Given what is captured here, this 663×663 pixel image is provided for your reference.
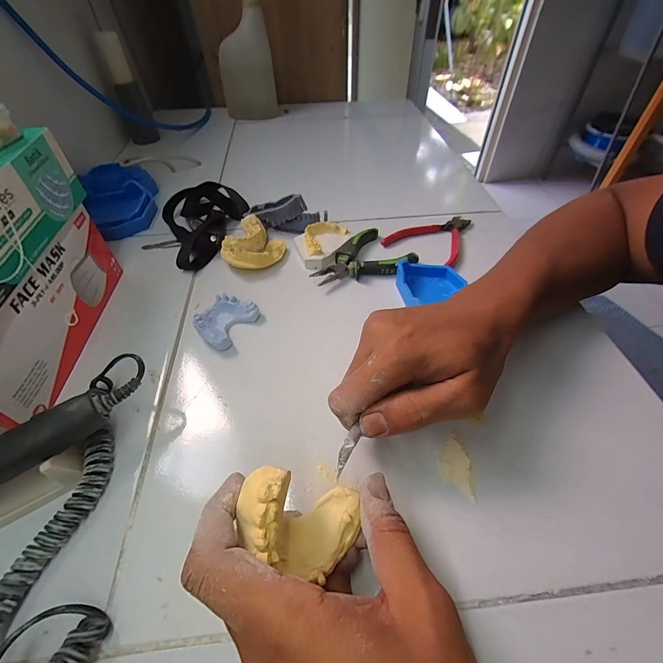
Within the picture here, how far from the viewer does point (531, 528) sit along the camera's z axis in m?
0.215

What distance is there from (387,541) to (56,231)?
342mm

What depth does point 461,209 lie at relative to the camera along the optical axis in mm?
2326

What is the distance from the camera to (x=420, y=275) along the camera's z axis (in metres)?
0.366

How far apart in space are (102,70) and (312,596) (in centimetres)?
73.3

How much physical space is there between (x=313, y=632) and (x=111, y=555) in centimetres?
15.7

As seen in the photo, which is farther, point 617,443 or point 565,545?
point 617,443

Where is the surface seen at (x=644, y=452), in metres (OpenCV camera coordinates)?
(0.231, 0.090, 0.250)

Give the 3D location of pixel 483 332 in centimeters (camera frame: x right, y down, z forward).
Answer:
(10.0, 0.0, 22.3)

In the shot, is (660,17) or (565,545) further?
(660,17)

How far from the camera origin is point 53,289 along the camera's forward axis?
27.9 centimetres

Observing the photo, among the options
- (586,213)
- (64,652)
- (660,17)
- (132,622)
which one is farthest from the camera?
(660,17)

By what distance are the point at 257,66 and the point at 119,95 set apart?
248mm

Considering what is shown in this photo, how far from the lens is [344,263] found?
373mm

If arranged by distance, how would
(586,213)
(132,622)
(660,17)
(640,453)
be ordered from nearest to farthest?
(132,622)
(640,453)
(586,213)
(660,17)

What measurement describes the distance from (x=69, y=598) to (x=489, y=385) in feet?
0.913

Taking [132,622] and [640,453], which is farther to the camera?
[640,453]

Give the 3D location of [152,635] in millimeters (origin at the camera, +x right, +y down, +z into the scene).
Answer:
(-99, 167, 186)

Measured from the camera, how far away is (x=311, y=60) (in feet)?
2.310

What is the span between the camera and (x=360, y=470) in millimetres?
240

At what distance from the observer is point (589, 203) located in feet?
1.094

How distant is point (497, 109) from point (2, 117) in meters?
2.555

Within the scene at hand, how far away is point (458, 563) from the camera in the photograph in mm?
205
